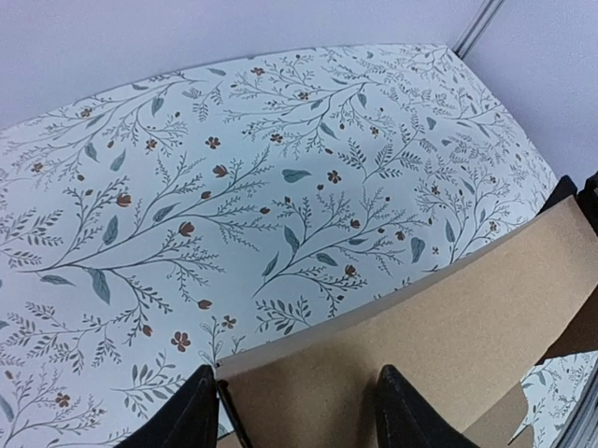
depth from camera for the point at column 162, row 188 Answer: 0.304 meters
Find the distance between the point at column 205, row 209 and the camera. Answer: 0.305 meters
What's the as-the-crow-flies distance from the point at column 510, row 86 to the point at column 450, row 214? Answer: 0.462 meters
What's the depth of the point at column 192, row 208 in this frame? Answer: 0.302 meters
How far back from the lens is the point at column 450, row 214? Answer: 0.379 meters
